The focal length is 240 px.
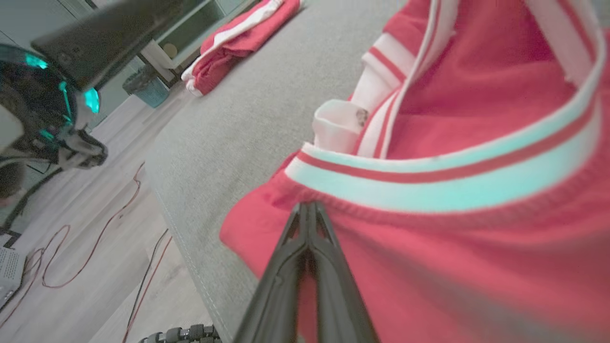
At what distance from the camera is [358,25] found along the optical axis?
0.23 metres

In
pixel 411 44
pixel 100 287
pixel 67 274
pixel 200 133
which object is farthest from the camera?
pixel 67 274

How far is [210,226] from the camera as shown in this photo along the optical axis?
194 millimetres

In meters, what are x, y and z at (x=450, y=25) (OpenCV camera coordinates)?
(0.061, -0.070, 0.096)

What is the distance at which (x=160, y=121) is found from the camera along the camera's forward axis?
1619mm

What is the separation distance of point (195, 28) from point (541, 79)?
2277 mm

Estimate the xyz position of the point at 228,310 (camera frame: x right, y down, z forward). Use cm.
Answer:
(-4.9, 7.7, 14.8)

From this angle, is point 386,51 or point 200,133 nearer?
point 386,51

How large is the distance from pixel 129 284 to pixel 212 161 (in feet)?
2.93

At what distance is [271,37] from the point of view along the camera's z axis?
1.155ft

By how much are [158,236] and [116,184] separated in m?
0.78

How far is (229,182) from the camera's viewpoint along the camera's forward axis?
204 millimetres

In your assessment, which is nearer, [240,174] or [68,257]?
[240,174]

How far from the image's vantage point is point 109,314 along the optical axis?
2.654 ft

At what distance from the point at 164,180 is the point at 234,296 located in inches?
8.14

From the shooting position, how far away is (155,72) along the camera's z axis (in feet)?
5.68

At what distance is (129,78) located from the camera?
1.74m
